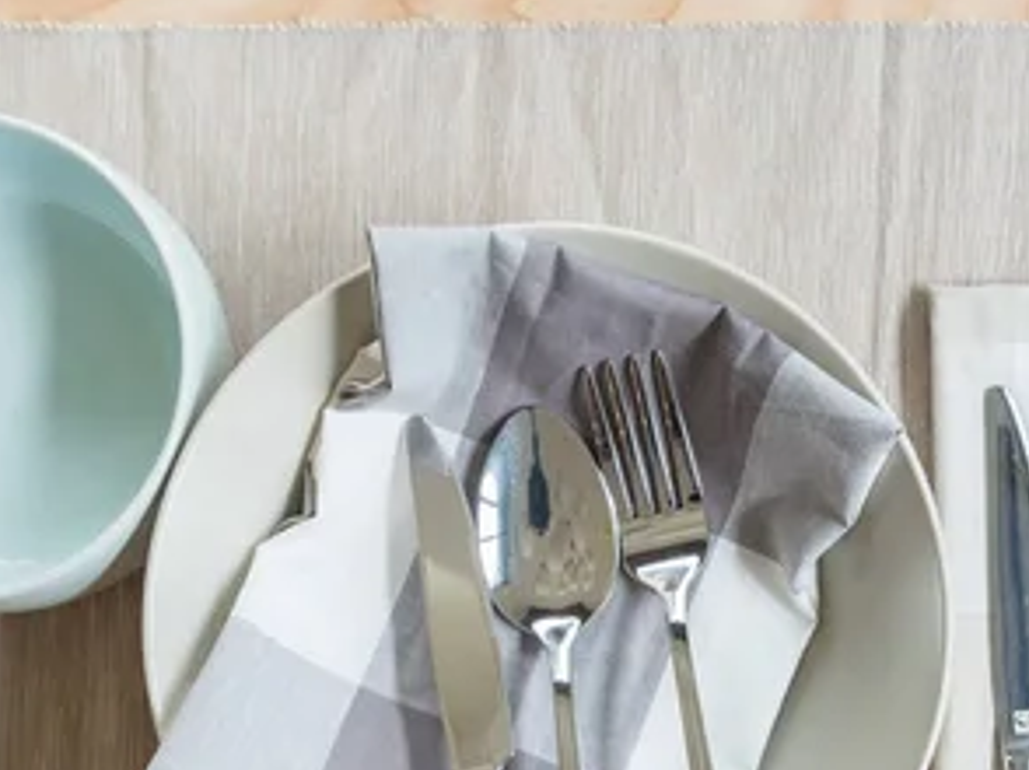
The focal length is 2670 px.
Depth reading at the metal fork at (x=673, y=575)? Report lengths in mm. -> 762 millimetres from the camera.
